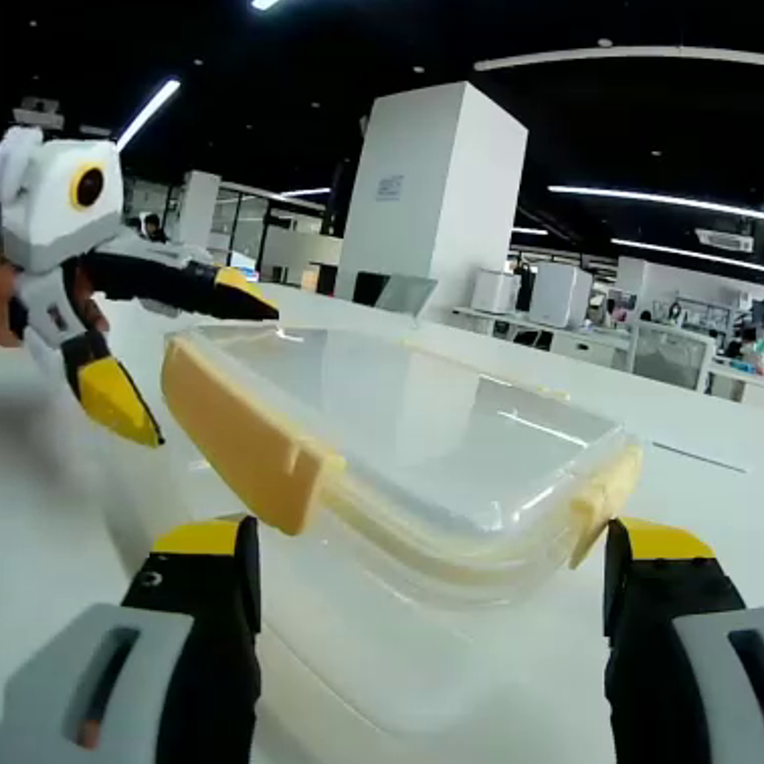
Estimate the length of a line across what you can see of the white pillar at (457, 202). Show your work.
Actual span ≈ 148.7 cm
Opposite edges: (356, 182), (513, 213)
Span in pixels = √((513 - 356)² + (213 - 182)²) = 160 px
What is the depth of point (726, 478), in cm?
35.1
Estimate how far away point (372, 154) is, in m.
3.73
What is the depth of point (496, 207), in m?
3.68
